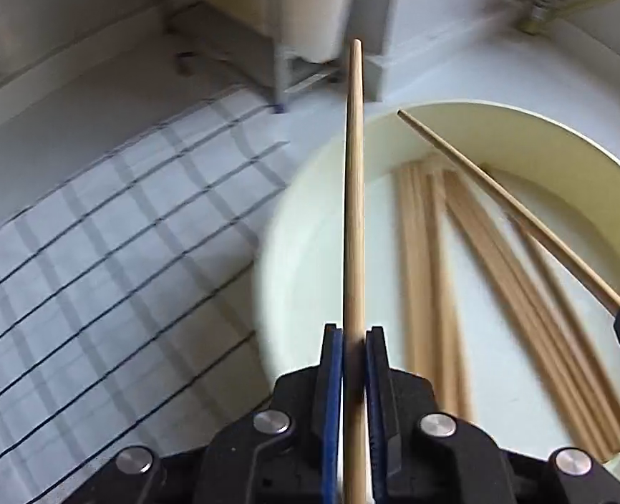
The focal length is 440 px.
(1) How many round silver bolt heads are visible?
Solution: four
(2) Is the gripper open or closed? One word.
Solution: closed
(3) How far is it from the pale chopstick at <354, 207> over to the checked cloth at <18, 291>? A rough figure will do. Reply in plain English.
Solution: 0.28 metres or so.
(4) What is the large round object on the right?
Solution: a pale cream bowl
(5) Report the depth value at the checked cloth at <18, 291>. A rough figure will do. Reply in plain English.
Solution: That's 0.29 metres.
